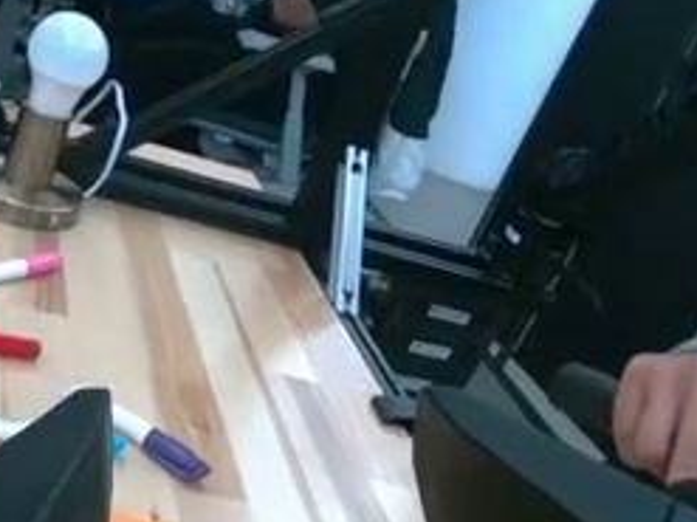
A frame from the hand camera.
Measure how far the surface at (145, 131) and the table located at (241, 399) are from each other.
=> 28.5 cm
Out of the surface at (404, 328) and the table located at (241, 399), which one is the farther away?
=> the surface at (404, 328)
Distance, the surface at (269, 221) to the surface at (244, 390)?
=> 28.4 cm
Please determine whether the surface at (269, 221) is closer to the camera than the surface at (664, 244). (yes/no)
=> yes
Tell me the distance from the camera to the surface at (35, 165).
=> 66.5 cm
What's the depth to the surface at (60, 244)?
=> 65.4 cm
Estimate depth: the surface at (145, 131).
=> 75.0 cm
